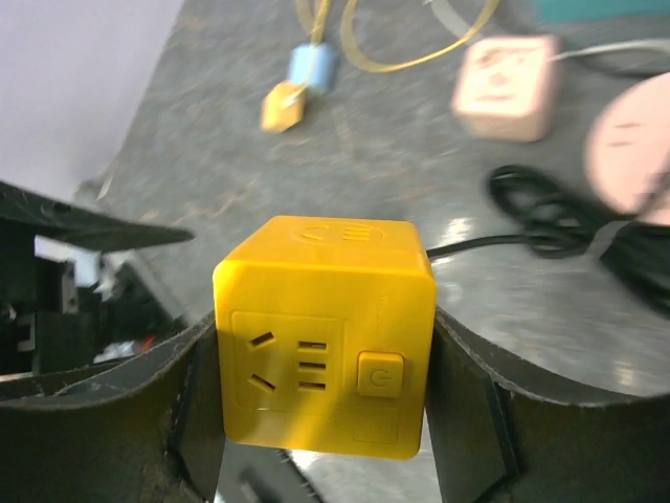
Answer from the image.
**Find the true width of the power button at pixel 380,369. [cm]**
1.1 centimetres

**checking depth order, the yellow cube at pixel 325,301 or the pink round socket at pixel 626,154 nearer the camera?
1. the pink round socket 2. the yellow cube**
2. the yellow cube

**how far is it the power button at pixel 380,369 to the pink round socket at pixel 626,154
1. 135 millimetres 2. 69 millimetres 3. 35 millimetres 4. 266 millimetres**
4. 266 millimetres

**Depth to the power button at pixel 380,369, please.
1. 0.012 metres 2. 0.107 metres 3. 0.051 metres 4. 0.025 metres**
2. 0.107 metres

